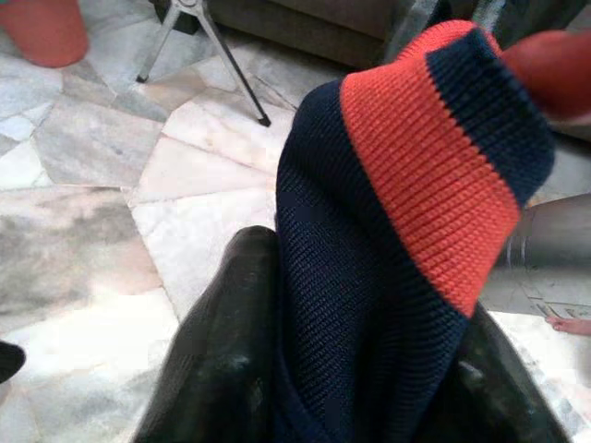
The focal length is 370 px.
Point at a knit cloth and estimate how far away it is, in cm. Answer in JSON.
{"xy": [416, 157], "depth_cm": 5.6}
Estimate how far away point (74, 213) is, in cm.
87.4
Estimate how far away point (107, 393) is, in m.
0.69
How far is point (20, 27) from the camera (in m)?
0.97
